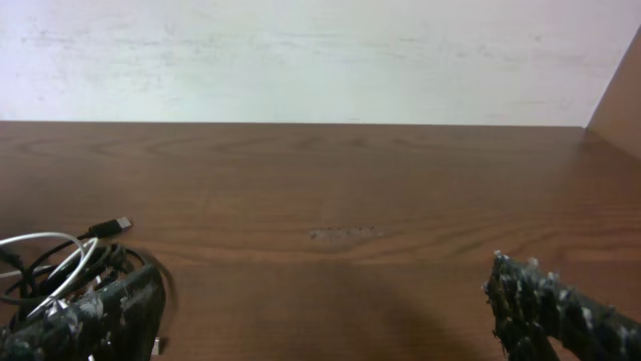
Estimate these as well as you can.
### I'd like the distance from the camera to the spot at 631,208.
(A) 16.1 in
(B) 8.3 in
A

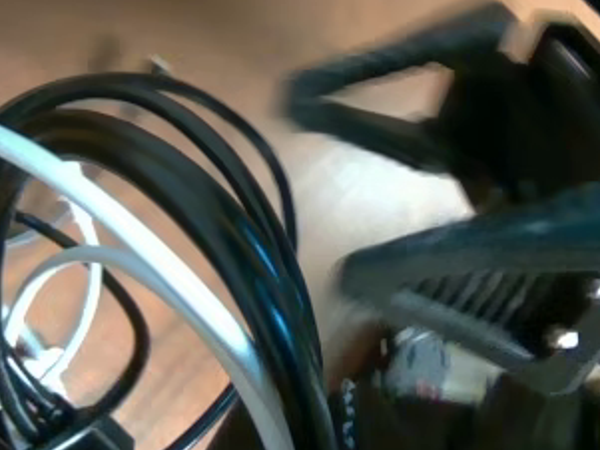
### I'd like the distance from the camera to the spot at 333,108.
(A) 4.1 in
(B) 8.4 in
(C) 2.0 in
B

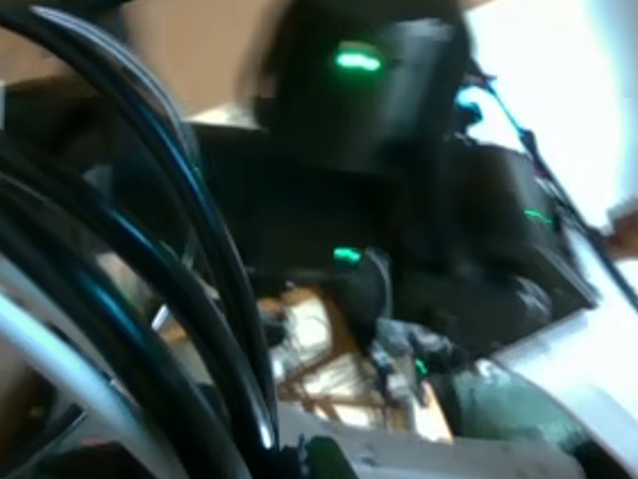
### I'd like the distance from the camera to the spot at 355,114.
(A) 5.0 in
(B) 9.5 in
B

